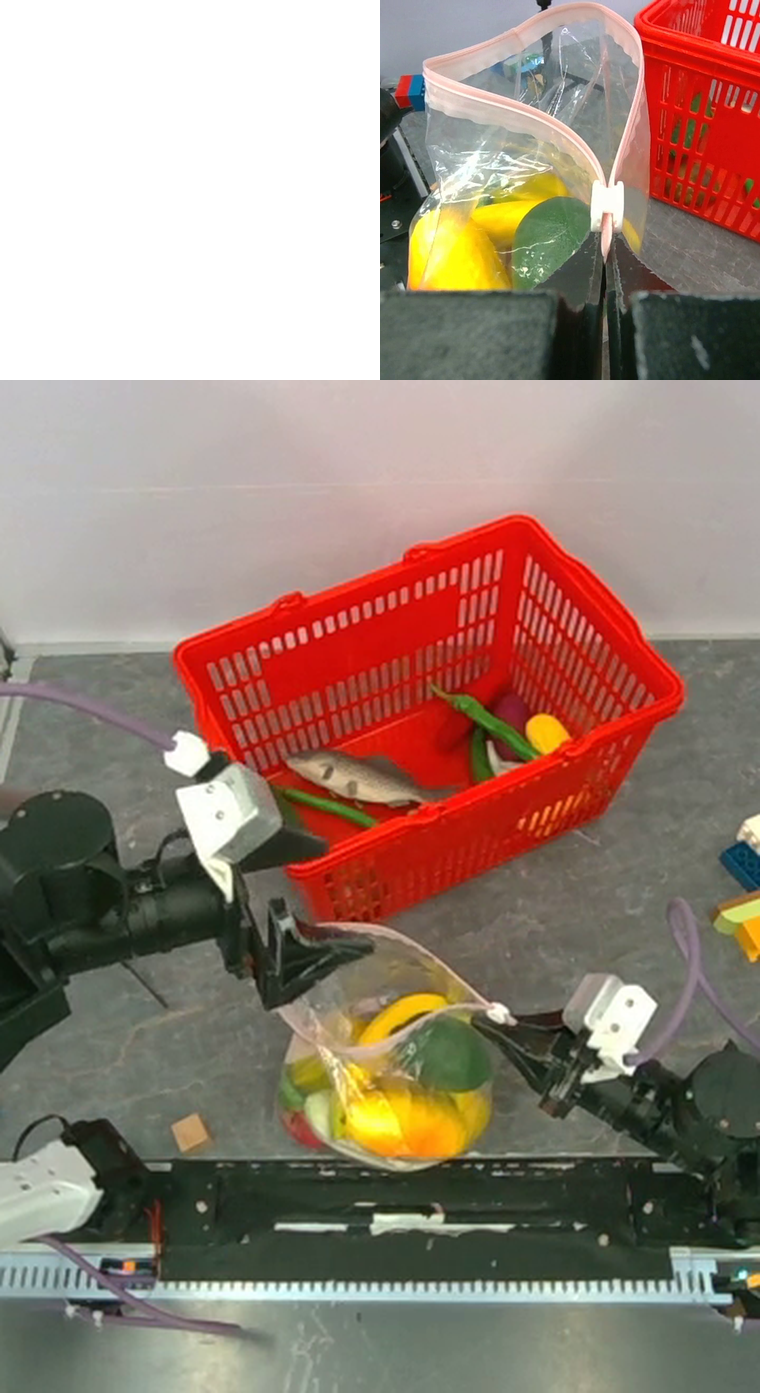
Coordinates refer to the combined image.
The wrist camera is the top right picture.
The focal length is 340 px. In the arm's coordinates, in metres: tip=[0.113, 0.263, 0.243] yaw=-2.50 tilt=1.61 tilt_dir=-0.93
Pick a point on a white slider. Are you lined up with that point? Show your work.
White slider: pixel (607, 204)
Going straight down, the gripper lands at: (604, 229)
Offset right in the image ≈ 0.000 m
Offset up in the image ≈ -0.007 m, ignoring height (the point only appears above the landing spot because of the viewpoint)
Image right, in the arm's axes = (cos(yaw), sin(yaw)) = (cos(-2.50), sin(-2.50)) = (-0.801, -0.598)
Image up, in the arm's axes = (-sin(yaw), cos(yaw)) = (0.598, -0.801)
Move = offset right * image right + offset up * image up = 0.000 * (-0.801, -0.598) + (-0.007) * (0.598, -0.801) = (-0.004, 0.006) m
Goal = tip + move = (0.113, 0.263) + (-0.004, 0.006) = (0.109, 0.269) m
Length of the move = sqrt((-0.004)^2 + 0.006^2) = 0.007 m
Lined up (within 0.02 m)? 0.007 < 0.02, so yes
